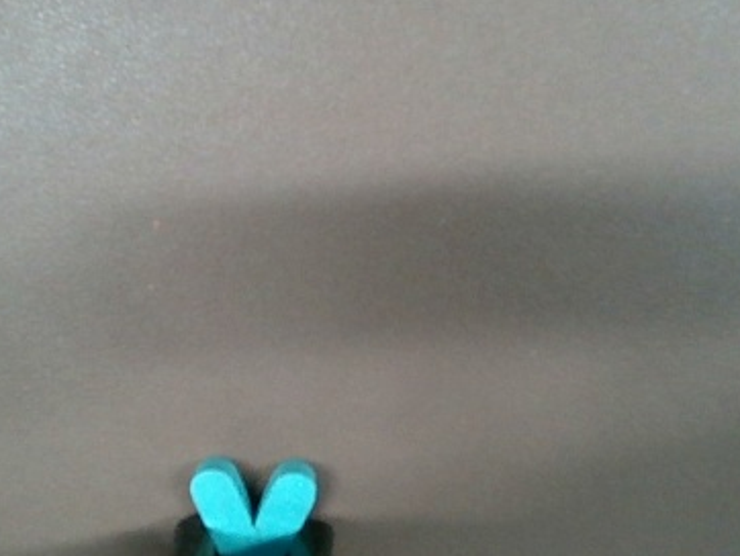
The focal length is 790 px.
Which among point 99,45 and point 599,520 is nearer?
point 99,45

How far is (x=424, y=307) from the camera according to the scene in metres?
0.151

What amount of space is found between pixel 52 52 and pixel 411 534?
0.115 metres

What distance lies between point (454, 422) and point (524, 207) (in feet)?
0.142

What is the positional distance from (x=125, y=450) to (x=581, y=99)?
0.358 ft

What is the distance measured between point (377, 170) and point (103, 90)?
5.2cm

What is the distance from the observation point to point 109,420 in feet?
0.495

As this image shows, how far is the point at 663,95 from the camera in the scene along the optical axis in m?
0.148

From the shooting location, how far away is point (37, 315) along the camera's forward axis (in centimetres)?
14.7

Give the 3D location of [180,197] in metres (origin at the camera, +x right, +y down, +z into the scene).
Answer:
(-0.035, -0.015, 0.145)

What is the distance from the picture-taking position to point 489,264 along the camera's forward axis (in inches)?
5.93

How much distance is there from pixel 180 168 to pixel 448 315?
0.057m

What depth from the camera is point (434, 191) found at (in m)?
0.148

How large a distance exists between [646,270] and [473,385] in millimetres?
39

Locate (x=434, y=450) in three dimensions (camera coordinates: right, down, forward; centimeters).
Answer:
(1.2, 3.4, 15.6)

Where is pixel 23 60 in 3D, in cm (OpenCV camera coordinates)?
(-6.3, -4.0, 13.9)

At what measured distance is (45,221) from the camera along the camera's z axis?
0.473 ft

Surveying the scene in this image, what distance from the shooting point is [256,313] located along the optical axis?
0.490 feet

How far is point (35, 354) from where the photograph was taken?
5.83 inches
